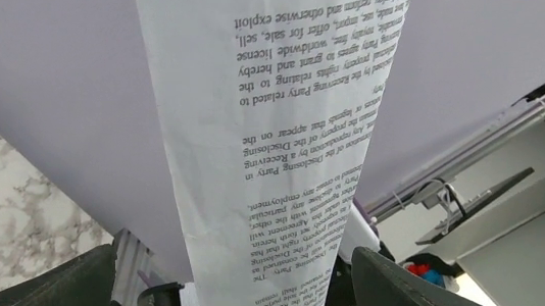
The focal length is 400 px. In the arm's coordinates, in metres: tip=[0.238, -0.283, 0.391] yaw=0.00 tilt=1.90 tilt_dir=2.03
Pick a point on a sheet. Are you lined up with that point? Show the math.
Sheet: at (273, 46)
Where the gripper would land if lowered straight down: (232, 254)
Gap right in the image ≈ -0.049 m (measured in the arm's xy plane; from this camera angle, the point appears right of the landing spot)
Gap up in the image ≈ -0.017 m (measured in the arm's xy plane; from this camera angle, the point appears above the landing spot)
Image right, in the arm's axes = (cos(yaw), sin(yaw)) = (cos(0.00), sin(0.00)) = (1.000, 0.000)
Image up, in the arm's axes = (-sin(yaw), cos(yaw)) = (0.000, 1.000)
Move = gap right * image right + gap up * image up = -0.049 * (1.000, 0.000) + (-0.017) * (0.000, 1.000) = (-0.049, -0.017) m
Target = tip + move = (0.238, -0.283) + (-0.049, -0.017) = (0.189, -0.300) m
Length of the move = sqrt((-0.049)^2 + (-0.017)^2) = 0.052 m
Lined up (within 0.02 m)? 0.052 >= 0.02, so no
